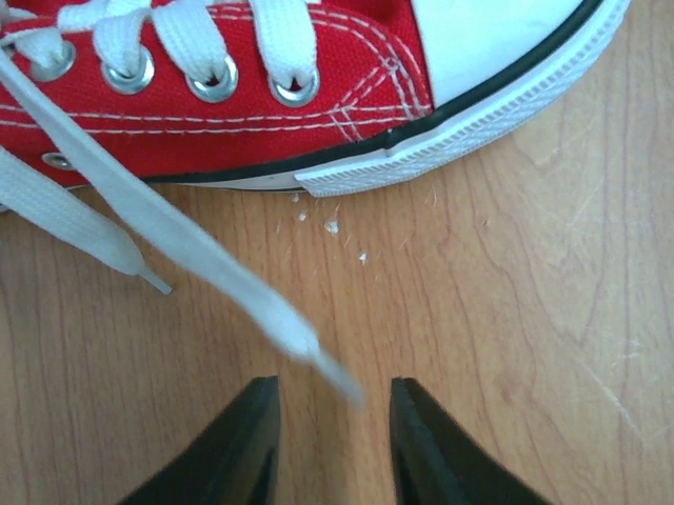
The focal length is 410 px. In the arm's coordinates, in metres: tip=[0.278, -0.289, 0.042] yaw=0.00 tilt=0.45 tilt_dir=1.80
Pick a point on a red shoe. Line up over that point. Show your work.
Red shoe: at (335, 97)
Where the gripper would land: (347, 366)
Gap right in the picture ≈ 0.001 m
Gap up in the picture ≈ 0.066 m
Picture right, in the arm's axes = (cos(yaw), sin(yaw)) = (cos(0.00), sin(0.00)) = (1.000, 0.000)
Picture up, in the arm's axes = (-sin(yaw), cos(yaw)) = (0.000, 1.000)
Move = gap right * picture right + gap up * picture up = 0.001 * (1.000, 0.000) + 0.066 * (0.000, 1.000) = (0.001, 0.066) m
Target = tip + move = (0.278, -0.289) + (0.001, 0.066) = (0.279, -0.223) m
Distance to move = sqrt(0.001^2 + 0.066^2) = 0.066 m
Lined up before the move (within 0.02 m)? 0.066 >= 0.02, so no
